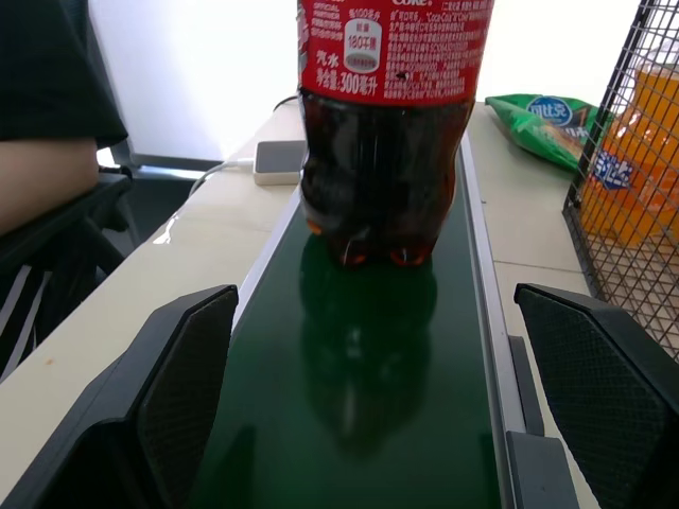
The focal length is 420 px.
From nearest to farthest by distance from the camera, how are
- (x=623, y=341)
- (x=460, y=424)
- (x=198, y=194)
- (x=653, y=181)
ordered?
(x=623, y=341) < (x=460, y=424) < (x=653, y=181) < (x=198, y=194)

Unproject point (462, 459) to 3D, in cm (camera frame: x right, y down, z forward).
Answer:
(3.1, 5.1, 10.5)

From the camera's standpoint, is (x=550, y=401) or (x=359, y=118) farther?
(x=359, y=118)

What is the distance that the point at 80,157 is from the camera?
0.489 metres

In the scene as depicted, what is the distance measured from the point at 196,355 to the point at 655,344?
0.077 metres

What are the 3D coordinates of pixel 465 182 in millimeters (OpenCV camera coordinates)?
(69, -41, 231)

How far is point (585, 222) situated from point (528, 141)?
11.2 cm

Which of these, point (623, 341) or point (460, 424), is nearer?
point (623, 341)

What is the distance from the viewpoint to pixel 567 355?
0.265 ft

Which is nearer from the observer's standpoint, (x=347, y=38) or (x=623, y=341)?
(x=623, y=341)

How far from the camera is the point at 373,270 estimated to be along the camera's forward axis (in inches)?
6.56

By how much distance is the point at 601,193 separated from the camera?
291mm

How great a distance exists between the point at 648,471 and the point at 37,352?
264 millimetres

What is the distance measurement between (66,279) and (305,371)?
601mm

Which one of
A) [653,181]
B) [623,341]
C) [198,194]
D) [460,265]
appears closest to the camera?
[623,341]

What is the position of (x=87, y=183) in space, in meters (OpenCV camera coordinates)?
(-0.313, -0.091, 0.519)

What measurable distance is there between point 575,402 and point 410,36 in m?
0.102

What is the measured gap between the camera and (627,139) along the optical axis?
266 mm

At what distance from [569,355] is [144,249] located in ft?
0.943

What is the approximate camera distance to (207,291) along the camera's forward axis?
9.3 cm

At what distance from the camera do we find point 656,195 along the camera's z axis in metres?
0.253

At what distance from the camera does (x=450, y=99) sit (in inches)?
5.20

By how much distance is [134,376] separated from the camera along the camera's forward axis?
6.2 centimetres
